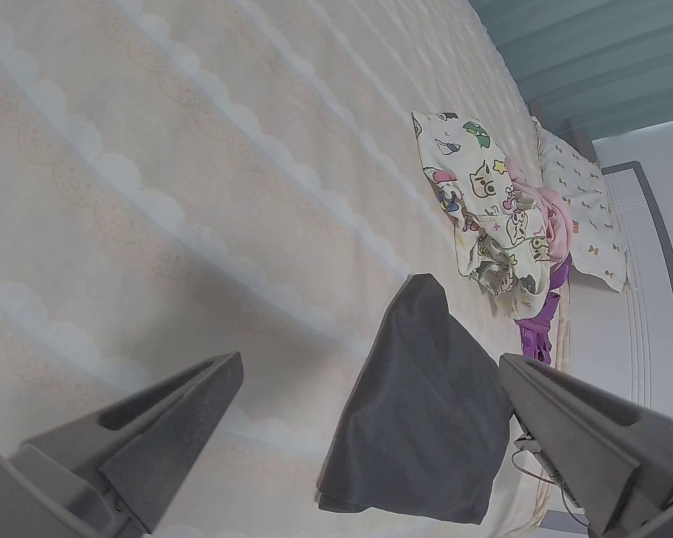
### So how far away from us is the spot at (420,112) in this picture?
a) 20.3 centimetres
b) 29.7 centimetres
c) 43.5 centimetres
b) 29.7 centimetres

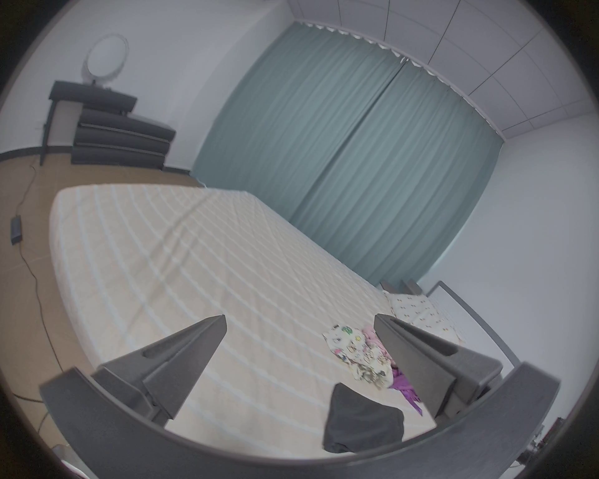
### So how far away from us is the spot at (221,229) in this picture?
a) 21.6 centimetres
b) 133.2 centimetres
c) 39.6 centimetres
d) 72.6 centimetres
d) 72.6 centimetres

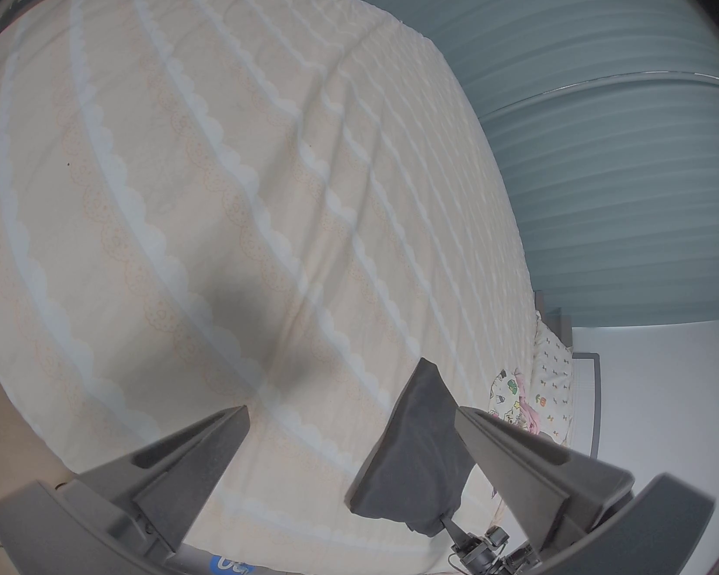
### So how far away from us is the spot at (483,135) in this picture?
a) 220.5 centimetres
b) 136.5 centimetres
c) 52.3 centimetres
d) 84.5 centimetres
d) 84.5 centimetres

